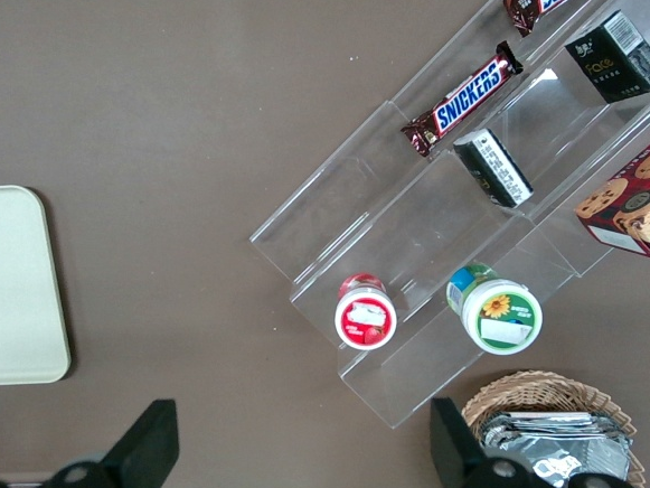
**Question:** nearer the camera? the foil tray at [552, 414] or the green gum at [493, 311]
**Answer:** The green gum

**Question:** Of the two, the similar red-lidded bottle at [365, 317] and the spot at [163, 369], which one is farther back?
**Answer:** The spot at [163, 369]

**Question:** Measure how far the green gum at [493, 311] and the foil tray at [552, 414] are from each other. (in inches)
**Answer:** 10.8 inches

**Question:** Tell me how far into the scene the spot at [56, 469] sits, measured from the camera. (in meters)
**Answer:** 0.616 meters

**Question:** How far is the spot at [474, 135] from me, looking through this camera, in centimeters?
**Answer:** 38.2 centimeters

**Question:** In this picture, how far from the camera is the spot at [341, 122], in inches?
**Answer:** 20.5 inches

